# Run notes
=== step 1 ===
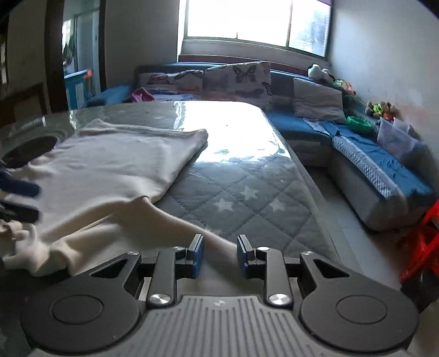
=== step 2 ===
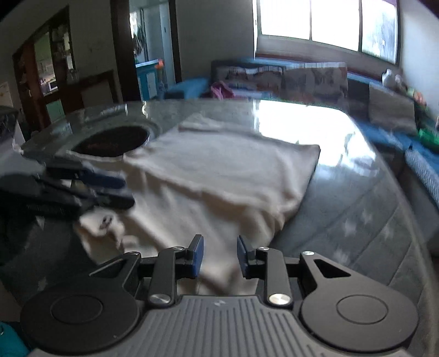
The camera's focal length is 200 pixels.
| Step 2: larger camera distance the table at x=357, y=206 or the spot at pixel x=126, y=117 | the spot at pixel x=126, y=117 |
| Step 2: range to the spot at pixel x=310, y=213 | 23cm |
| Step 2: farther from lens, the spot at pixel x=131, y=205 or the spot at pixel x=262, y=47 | the spot at pixel x=262, y=47 |
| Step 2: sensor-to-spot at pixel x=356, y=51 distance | 173cm |
